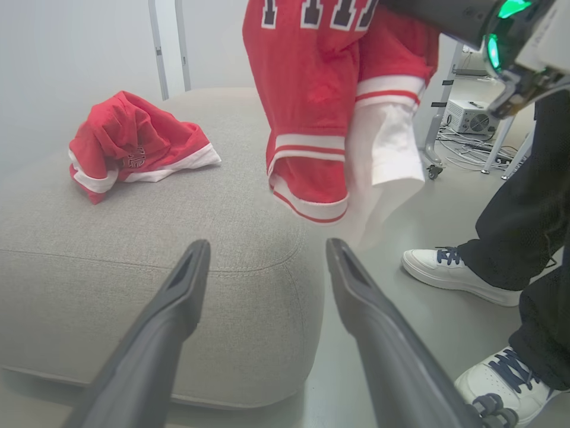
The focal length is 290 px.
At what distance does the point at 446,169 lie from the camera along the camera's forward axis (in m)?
1.281

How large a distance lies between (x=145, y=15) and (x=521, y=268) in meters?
1.491

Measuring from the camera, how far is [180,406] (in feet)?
1.526

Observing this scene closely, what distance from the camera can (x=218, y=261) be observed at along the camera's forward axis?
305mm

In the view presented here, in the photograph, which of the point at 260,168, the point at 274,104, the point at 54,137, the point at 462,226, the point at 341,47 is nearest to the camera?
the point at 341,47

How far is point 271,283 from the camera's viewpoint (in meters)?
0.307

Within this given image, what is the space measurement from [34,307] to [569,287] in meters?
0.676

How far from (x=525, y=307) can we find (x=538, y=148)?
0.268m

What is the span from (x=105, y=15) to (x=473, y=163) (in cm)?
158.5

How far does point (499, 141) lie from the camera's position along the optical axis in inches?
47.02

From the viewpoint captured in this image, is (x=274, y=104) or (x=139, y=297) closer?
(x=274, y=104)

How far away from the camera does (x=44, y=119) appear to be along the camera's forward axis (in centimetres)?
74.6

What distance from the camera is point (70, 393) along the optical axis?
469 mm

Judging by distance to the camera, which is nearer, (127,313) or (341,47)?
(341,47)

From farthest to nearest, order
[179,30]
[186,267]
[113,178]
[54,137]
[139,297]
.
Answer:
[179,30], [54,137], [113,178], [139,297], [186,267]

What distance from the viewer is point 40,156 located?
0.748m

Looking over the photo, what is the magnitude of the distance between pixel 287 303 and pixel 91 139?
0.282 m

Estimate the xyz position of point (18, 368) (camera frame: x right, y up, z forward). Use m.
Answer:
(-0.377, -0.220, 0.384)

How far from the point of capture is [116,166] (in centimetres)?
35.6

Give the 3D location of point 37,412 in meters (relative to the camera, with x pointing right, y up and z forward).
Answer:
(-0.400, -0.322, 0.441)

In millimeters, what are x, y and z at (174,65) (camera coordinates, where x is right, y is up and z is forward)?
(-514, 691, 1305)

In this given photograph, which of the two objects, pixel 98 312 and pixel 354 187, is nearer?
pixel 354 187

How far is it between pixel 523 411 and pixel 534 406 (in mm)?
21
